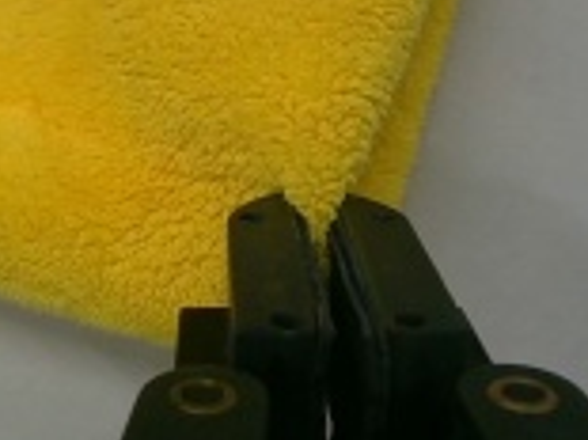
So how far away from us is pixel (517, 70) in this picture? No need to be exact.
14 cm

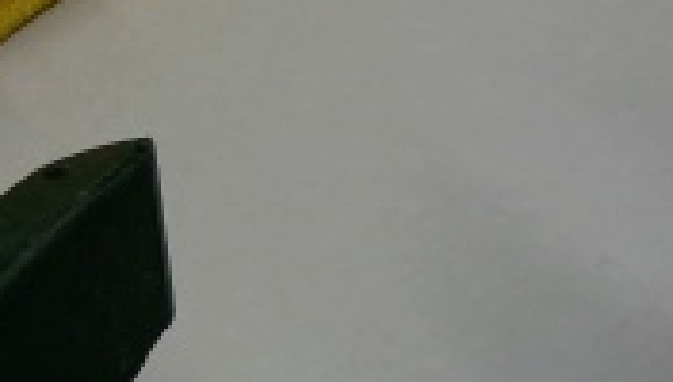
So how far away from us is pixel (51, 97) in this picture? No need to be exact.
22 cm

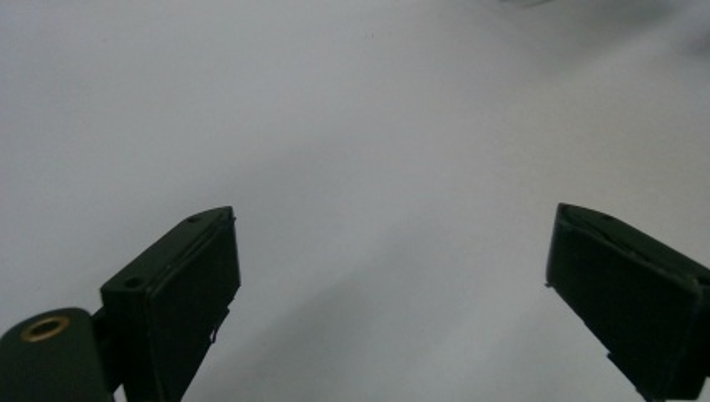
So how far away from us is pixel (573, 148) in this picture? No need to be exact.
22 cm

